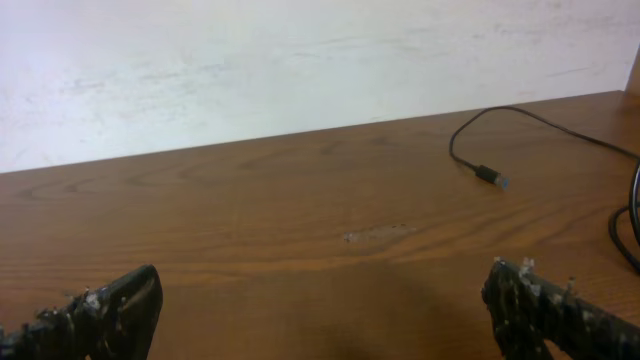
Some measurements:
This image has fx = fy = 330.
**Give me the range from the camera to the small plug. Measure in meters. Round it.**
I'd say 0.41 m.

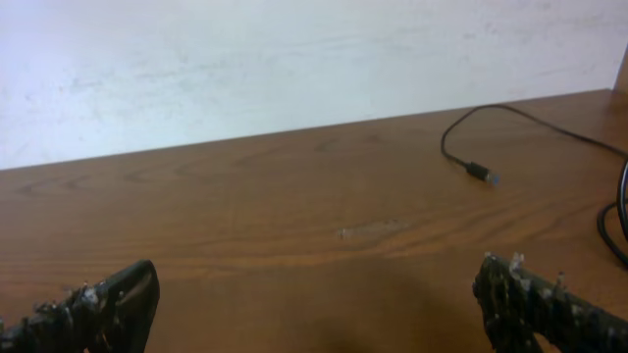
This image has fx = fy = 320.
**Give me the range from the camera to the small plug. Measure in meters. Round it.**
I'd say 0.41 m.

